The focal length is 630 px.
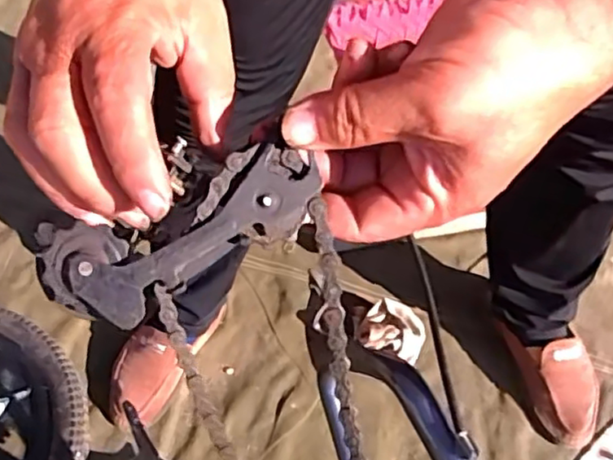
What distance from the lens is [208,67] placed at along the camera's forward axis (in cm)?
28.3

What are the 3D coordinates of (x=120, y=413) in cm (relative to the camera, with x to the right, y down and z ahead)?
(-26.7, 26.1, 83.3)

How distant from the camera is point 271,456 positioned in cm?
83.3

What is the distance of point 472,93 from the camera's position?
244 mm

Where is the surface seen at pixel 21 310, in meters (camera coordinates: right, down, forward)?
(-0.458, 0.131, 0.939)

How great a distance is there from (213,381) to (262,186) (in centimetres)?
68.3

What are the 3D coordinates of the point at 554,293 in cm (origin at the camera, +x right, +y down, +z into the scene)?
(31.6, 9.0, 86.7)

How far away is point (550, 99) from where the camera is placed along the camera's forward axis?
252 millimetres

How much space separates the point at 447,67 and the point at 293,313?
748 millimetres

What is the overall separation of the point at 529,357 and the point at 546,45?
758 mm

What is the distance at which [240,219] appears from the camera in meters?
0.271

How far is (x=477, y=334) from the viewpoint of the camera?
102.9cm

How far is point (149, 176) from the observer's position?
0.761 ft

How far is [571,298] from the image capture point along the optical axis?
2.852 ft

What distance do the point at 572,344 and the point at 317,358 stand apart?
60.8cm

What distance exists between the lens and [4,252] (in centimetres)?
98.0
